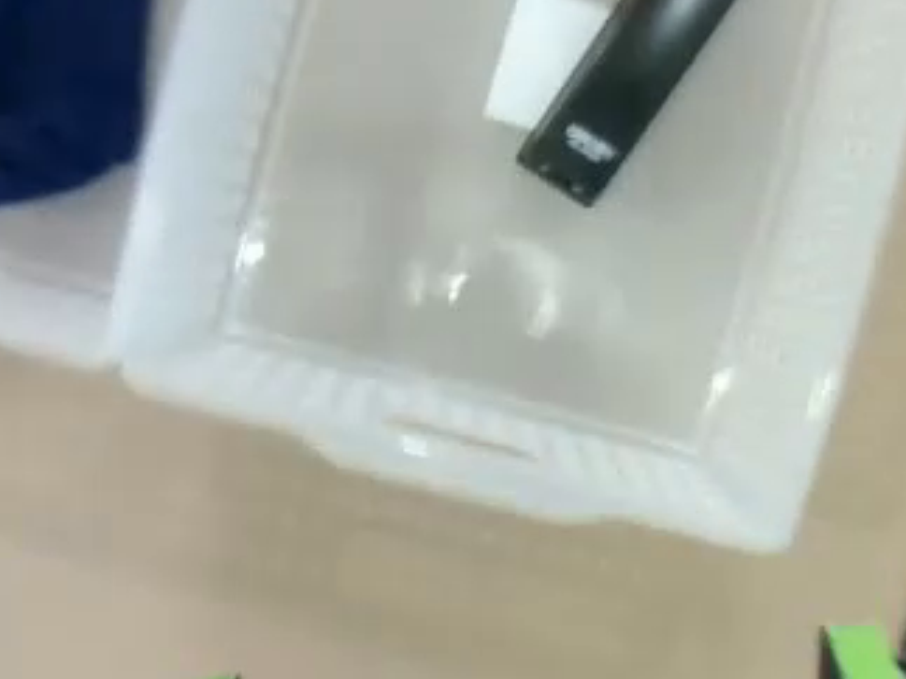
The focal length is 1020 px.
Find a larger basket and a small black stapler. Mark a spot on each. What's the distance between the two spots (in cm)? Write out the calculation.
Larger basket: pixel (851, 127), depth ≈ 31.1 cm
Small black stapler: pixel (649, 40), depth ≈ 30.2 cm
Offset in the image plane ≈ 7.5 cm
Depth offset = 31.1 - 30.2 = 0.9 cm
Total distance = √(offset in the image plane² + depth offset²) = √(7.5² + 0.9²) = 7.6 cm
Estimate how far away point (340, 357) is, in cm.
36.7
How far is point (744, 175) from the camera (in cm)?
35.7
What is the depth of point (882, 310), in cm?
36.6
